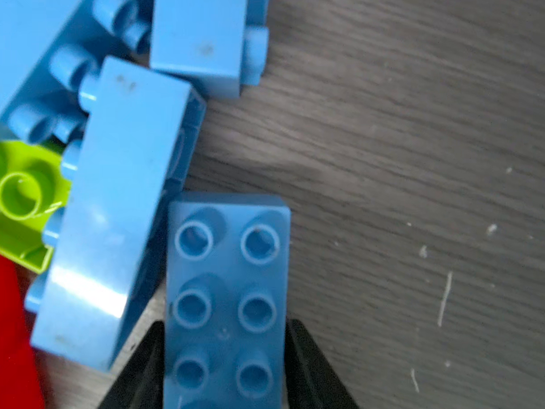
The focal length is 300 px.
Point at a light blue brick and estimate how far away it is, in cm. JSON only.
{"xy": [125, 167], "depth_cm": 6.7}
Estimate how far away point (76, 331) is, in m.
0.069
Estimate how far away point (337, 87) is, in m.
0.092
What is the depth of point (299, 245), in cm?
9.6
